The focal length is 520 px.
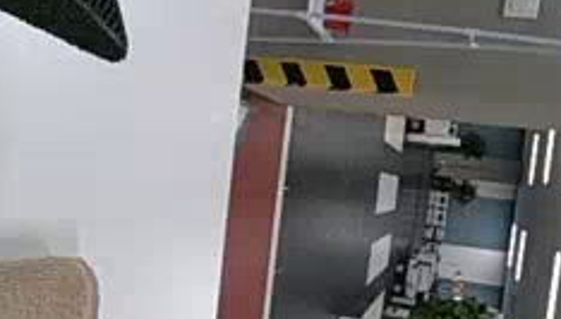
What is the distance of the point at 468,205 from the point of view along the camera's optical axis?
1331.5 cm

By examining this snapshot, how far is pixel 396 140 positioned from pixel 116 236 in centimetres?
737.4

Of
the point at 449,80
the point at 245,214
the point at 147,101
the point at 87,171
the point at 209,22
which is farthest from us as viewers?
the point at 245,214

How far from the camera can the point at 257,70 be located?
221.1 centimetres

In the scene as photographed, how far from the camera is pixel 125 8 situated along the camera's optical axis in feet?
1.196

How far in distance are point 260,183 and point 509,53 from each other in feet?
4.804

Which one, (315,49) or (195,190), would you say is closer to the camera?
(195,190)

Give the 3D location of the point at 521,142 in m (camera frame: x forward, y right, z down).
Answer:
(12.748, 6.157, -0.440)

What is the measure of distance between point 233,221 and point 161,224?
86.33 inches

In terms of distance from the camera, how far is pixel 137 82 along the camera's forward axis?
0.385 metres

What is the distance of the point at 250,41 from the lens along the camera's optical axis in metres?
2.178

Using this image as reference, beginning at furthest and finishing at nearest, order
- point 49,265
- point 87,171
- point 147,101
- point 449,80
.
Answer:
point 449,80, point 147,101, point 87,171, point 49,265

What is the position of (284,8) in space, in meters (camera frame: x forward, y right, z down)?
(2.149, 0.021, -0.605)

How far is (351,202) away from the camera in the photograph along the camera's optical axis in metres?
5.119

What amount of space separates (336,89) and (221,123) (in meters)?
1.660

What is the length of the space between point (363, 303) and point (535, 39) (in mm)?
5129

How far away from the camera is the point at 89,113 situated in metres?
0.342

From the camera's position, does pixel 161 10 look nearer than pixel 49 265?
No

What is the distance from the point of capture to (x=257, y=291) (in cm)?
297.1

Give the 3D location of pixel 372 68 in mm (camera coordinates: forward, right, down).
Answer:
(2027, 363, -353)

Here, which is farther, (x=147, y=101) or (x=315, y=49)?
(x=315, y=49)

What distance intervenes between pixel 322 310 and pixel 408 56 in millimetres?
3019

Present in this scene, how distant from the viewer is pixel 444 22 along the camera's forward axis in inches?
76.42
